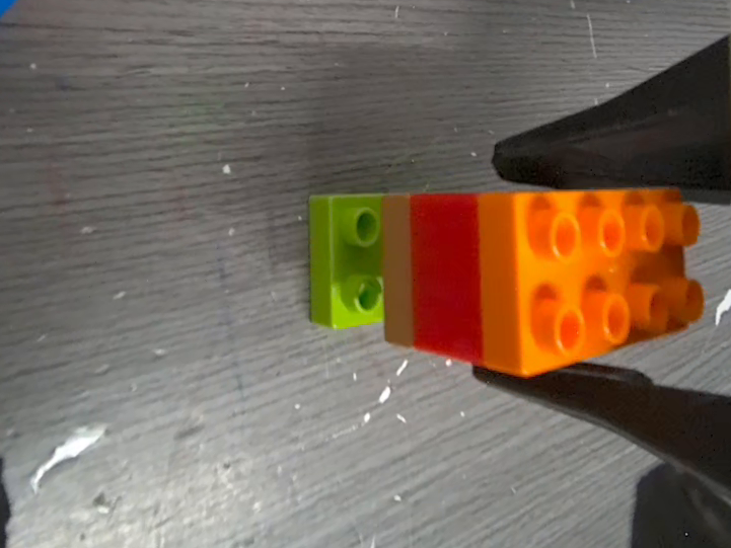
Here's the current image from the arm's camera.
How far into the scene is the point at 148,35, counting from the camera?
about 14.7 centimeters
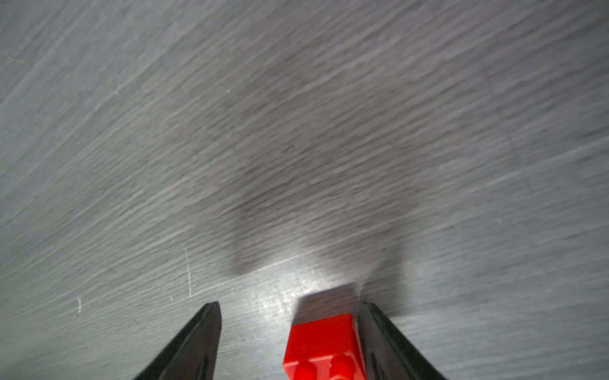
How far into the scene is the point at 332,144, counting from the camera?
about 8.1 centimeters
